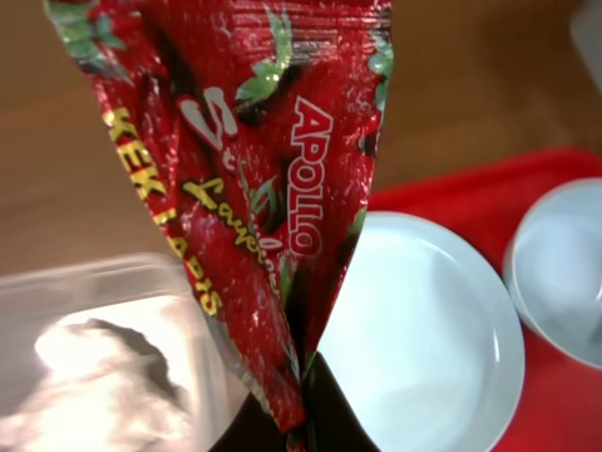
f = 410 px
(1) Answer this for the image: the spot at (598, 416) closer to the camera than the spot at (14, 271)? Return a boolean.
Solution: True
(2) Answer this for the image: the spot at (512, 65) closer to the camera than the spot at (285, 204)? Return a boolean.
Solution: False
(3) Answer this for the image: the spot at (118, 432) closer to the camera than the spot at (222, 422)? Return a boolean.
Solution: True
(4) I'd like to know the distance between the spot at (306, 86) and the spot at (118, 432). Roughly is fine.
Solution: 261 mm
